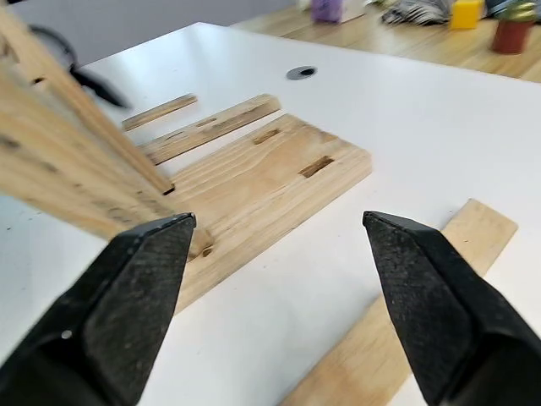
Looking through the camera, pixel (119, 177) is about 156 mm away.
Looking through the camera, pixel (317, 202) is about 242 mm away.
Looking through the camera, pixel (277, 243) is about 227 mm away.
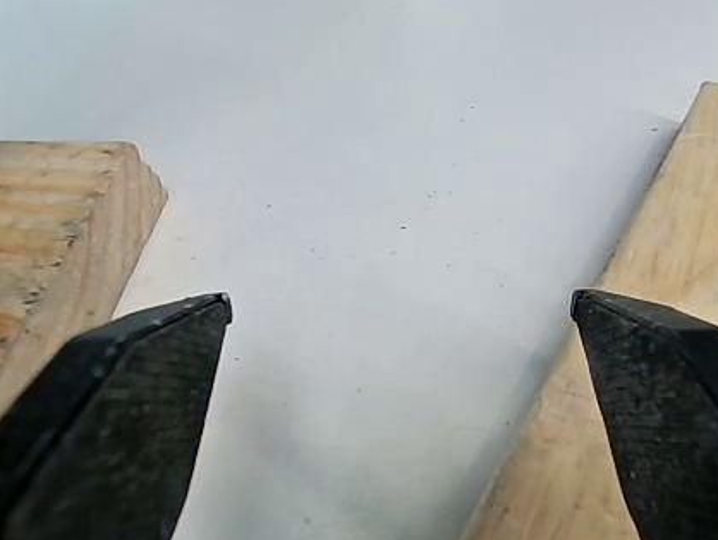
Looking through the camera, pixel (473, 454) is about 118 mm away.
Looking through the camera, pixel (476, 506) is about 112 mm away.
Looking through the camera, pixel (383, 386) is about 131 mm away.
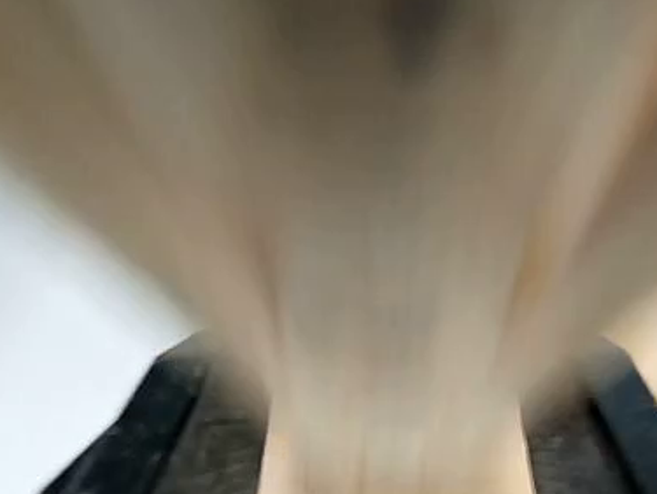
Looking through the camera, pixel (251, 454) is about 80 mm away.
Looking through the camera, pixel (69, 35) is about 43 mm away.
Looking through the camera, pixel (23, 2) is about 42 mm away.
